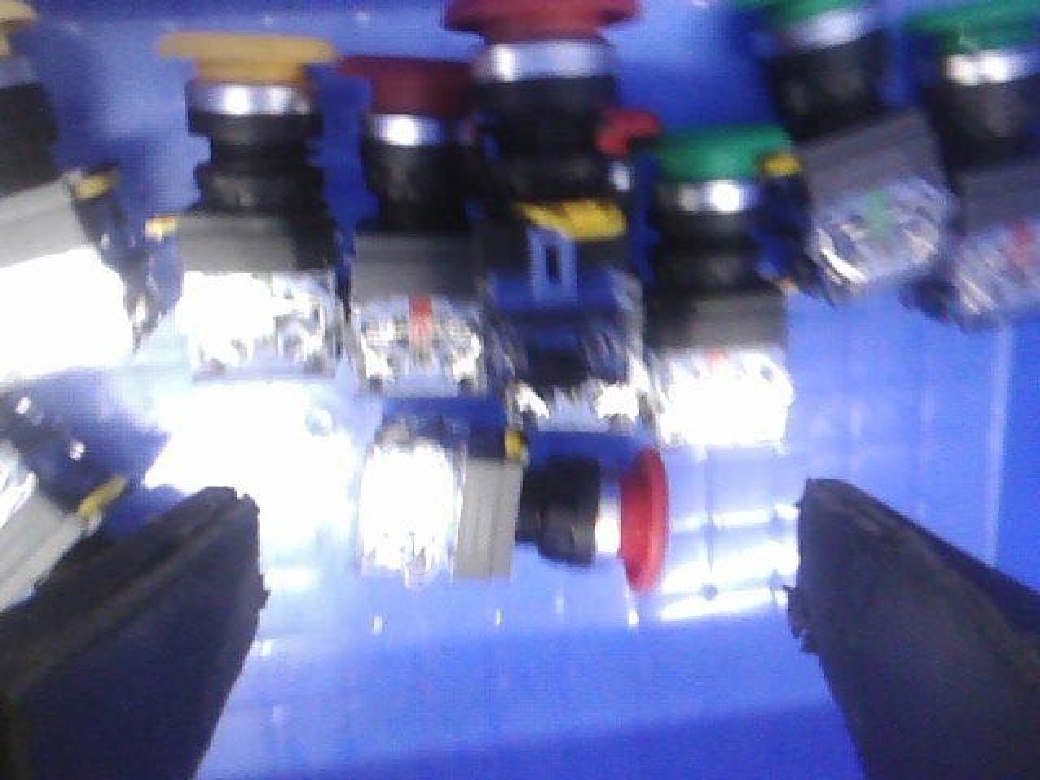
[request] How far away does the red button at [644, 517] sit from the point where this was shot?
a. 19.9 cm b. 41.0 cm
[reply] a.
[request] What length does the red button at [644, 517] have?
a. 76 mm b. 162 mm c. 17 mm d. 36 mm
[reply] d.
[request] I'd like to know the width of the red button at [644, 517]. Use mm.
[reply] 12 mm
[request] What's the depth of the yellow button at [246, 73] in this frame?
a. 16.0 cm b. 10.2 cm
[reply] a.
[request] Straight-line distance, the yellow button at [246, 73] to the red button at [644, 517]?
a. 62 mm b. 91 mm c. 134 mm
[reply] c.
